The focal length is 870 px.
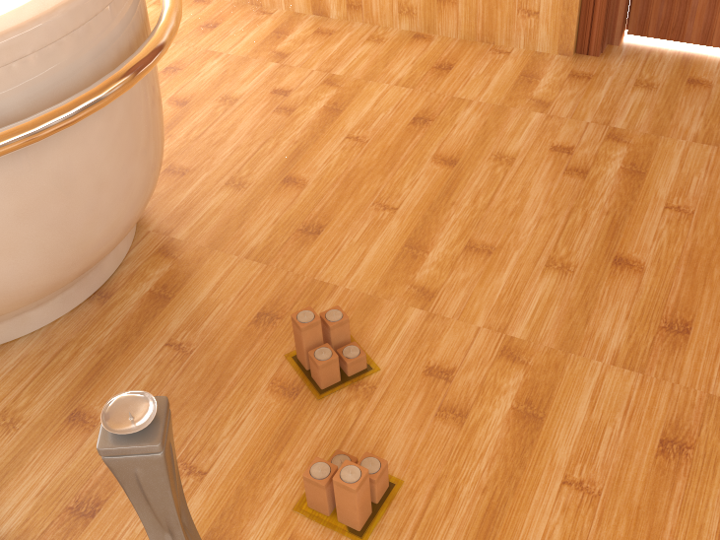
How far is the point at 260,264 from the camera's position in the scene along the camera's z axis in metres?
1.97

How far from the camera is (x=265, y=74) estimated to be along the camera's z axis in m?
2.63

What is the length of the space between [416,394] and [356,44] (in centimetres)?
144

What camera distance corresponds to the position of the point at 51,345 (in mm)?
1814

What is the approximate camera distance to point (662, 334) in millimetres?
1745

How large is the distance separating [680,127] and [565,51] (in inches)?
18.6

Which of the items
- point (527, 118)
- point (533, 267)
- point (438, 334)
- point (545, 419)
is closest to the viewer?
point (545, 419)

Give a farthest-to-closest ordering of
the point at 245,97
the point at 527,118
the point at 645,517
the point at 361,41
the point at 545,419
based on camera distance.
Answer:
the point at 361,41
the point at 245,97
the point at 527,118
the point at 545,419
the point at 645,517

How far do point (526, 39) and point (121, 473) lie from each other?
6.55 feet

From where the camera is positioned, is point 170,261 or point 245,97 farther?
point 245,97

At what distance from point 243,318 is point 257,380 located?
0.59 feet

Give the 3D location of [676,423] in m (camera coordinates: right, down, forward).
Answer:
(0.57, 0.28, 1.58)

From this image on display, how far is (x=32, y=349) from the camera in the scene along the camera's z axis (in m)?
1.81

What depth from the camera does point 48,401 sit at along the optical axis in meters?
1.70

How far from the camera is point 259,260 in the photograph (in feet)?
6.51

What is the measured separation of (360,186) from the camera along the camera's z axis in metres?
2.18

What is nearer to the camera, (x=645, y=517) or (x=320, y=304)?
(x=645, y=517)

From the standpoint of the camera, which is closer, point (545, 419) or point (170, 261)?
point (545, 419)

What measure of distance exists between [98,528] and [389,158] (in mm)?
1194

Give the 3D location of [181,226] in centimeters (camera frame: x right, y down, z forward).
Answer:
(-43, -11, 209)

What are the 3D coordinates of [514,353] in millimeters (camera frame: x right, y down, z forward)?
(305, 164, 1728)

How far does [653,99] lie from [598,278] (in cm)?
78

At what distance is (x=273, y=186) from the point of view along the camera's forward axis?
220 centimetres
